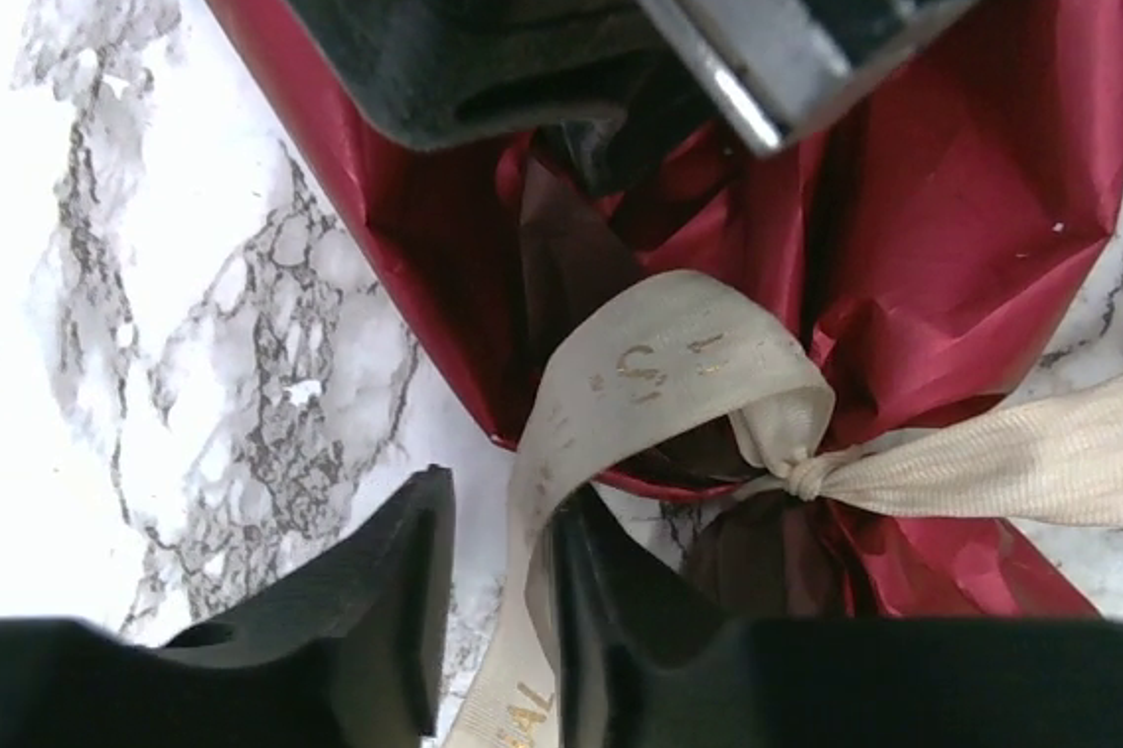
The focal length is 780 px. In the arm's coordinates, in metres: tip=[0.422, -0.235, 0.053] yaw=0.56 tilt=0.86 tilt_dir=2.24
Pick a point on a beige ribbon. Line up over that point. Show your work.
Beige ribbon: pixel (679, 354)
Going straight down, the gripper lands at: (523, 472)
Gap right in the picture ≈ 0.033 m
Gap up in the picture ≈ 0.026 m
Picture right, in the arm's axes = (cos(yaw), sin(yaw)) = (cos(0.56), sin(0.56)) = (0.847, 0.531)
Picture up, in the arm's axes = (-sin(yaw), cos(yaw)) = (-0.531, 0.847)
Move = gap right × picture right + gap up × picture up = 0.033 × (0.847, 0.531) + 0.026 × (-0.531, 0.847) = (0.014, 0.040) m
Target = tip + move = (0.422, -0.235) + (0.014, 0.040) = (0.436, -0.195) m
Distance to move = √(0.014² + 0.040²) = 0.042 m
Already lined up (within 0.02 m)? 0.042 ≥ 0.02, so no
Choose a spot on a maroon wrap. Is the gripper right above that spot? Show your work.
Maroon wrap: pixel (926, 237)
Going straight down, the gripper lands at: (523, 472)
Gap right in the picture ≈ 0.074 m
Gap up in the picture ≈ 0.045 m
Picture right, in the arm's axes = (cos(yaw), sin(yaw)) = (cos(0.56), sin(0.56)) = (0.847, 0.531)
Picture up, in the arm's axes = (-sin(yaw), cos(yaw)) = (-0.531, 0.847)
Move = gap right × picture right + gap up × picture up = 0.074 × (0.847, 0.531) + 0.045 × (-0.531, 0.847) = (0.039, 0.077) m
Target = tip + move = (0.422, -0.235) + (0.039, 0.077) = (0.461, -0.158) m
Distance to move = √(0.039² + 0.077²) = 0.086 m
Lined up (within 0.02 m)? 0.086 ≥ 0.02, so no
